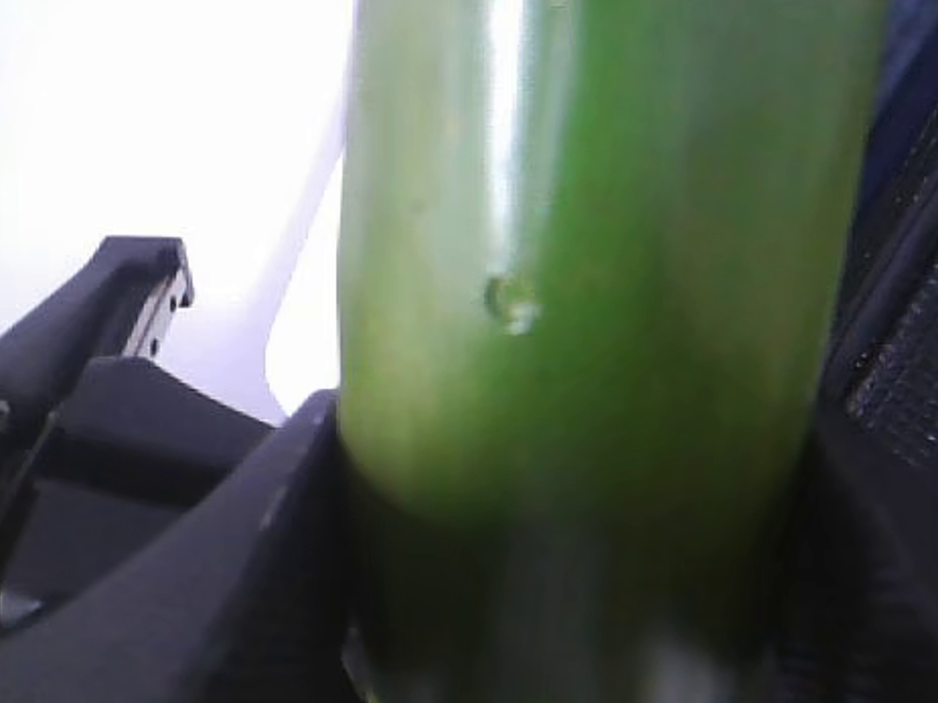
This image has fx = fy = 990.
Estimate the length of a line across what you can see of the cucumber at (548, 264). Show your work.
Actual size ≈ 4.5 cm
Edges: (341, 251), (835, 284)
Size in the image = √((835 - 341)² + (284 - 251)²) = 495 px
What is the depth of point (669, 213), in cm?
7.6
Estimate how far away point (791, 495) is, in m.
0.100
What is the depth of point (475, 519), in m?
0.087
